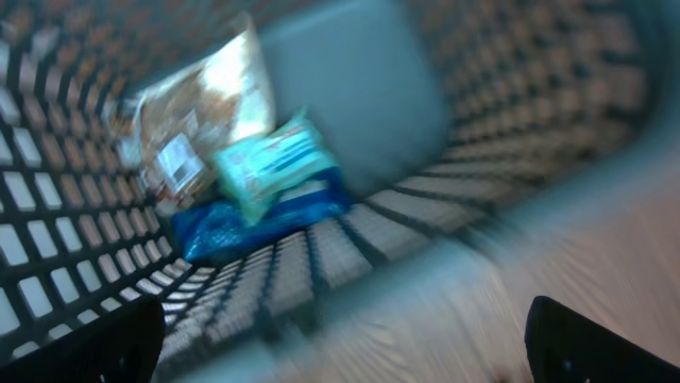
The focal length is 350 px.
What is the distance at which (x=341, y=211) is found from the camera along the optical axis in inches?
14.63

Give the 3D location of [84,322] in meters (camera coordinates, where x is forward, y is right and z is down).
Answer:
(0.229, -0.172, 0.087)

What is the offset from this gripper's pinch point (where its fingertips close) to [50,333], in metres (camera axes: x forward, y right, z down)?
(0.109, -0.173, 0.051)

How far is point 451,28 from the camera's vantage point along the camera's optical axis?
1.162ft

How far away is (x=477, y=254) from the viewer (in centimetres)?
17.1

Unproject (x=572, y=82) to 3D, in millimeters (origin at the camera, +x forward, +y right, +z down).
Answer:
(253, 171, -81)

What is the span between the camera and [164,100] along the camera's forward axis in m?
0.366

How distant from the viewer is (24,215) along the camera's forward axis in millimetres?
226

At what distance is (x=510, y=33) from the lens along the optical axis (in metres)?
0.288

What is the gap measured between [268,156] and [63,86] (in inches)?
7.44

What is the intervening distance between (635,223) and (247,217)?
521 mm

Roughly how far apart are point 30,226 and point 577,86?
0.393 m

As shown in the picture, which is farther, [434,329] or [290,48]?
[434,329]

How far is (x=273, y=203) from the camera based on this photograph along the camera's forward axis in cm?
36.3

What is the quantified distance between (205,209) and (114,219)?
8.2cm

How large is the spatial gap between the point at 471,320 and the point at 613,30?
355 mm

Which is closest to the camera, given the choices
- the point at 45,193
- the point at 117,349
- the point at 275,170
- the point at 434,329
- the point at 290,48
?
the point at 117,349

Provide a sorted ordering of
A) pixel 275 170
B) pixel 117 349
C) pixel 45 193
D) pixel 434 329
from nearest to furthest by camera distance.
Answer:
pixel 117 349, pixel 45 193, pixel 275 170, pixel 434 329

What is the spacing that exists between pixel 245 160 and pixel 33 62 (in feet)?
0.605

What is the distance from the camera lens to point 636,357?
63 mm

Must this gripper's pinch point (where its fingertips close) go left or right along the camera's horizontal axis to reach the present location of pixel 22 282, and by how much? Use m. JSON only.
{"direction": "left", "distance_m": 0.191}

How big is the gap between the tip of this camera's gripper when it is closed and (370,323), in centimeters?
36.7

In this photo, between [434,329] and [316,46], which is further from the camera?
[434,329]

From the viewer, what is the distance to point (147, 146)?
36.1 cm

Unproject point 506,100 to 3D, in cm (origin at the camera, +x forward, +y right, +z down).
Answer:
(32.0, 15.3, -8.6)

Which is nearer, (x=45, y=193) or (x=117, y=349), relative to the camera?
(x=117, y=349)

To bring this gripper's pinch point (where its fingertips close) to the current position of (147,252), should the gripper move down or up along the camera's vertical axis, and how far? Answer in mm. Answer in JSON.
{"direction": "down", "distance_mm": 24}
